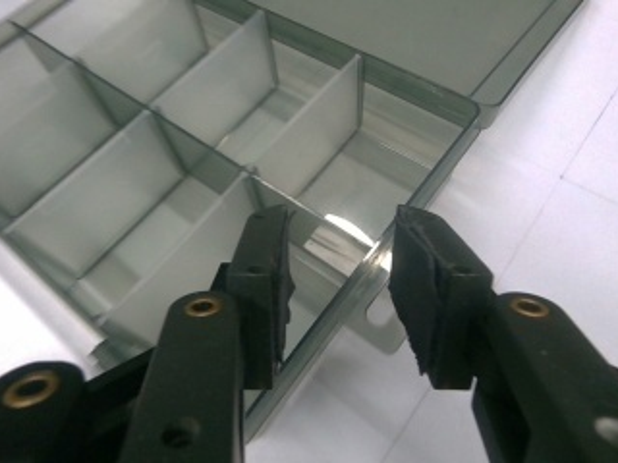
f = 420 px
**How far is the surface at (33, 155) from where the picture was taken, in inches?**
6.8

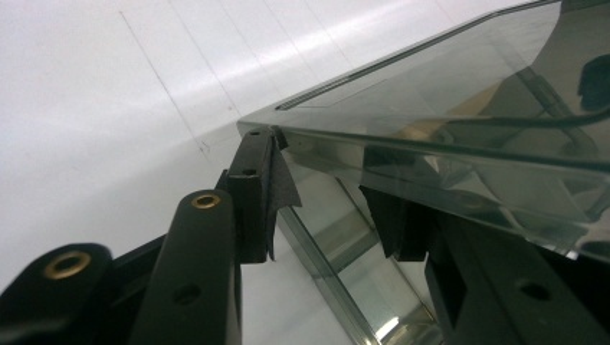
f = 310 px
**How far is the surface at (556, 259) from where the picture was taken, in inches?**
2.5

